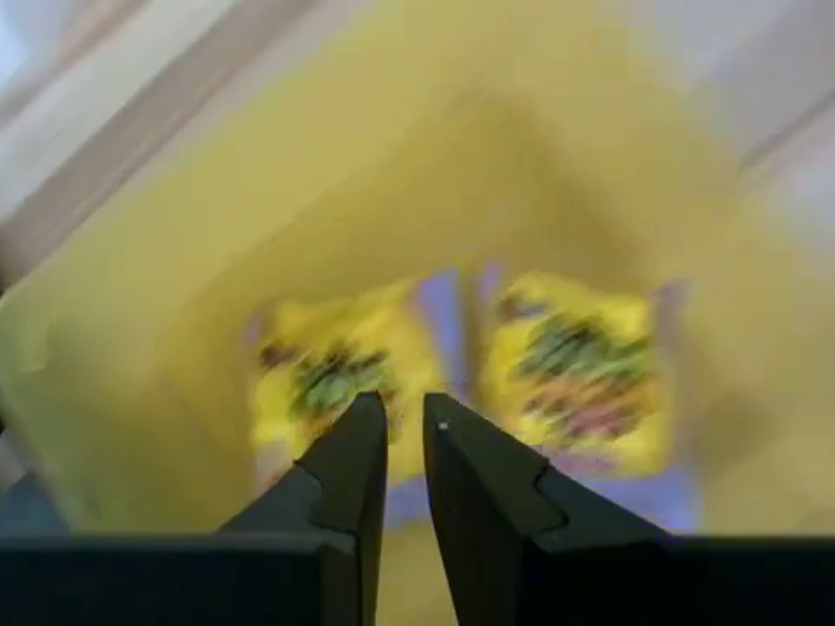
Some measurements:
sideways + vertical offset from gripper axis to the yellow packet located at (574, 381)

right by 5.8 centimetres, down by 2.2 centimetres

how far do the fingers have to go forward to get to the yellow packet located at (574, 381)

roughly 5.9 centimetres

